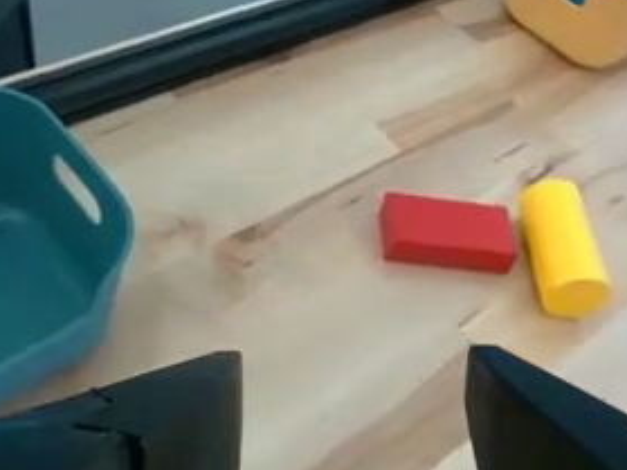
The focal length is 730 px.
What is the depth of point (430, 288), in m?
0.329
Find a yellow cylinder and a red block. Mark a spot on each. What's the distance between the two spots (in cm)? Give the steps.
Yellow cylinder: at (562, 246), depth: about 32.6 cm
Red block: at (448, 230), depth: about 33.5 cm
Gap across the image: about 5.0 cm
Depth gap = 33.5 - 32.6 = 0.9 cm
Total distance = sqrt(gap across the image^2 + depth gap^2) = sqrt(5.0^2 + 0.9^2) = 5.1 cm
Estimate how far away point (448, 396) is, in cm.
29.7
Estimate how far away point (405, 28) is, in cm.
45.3
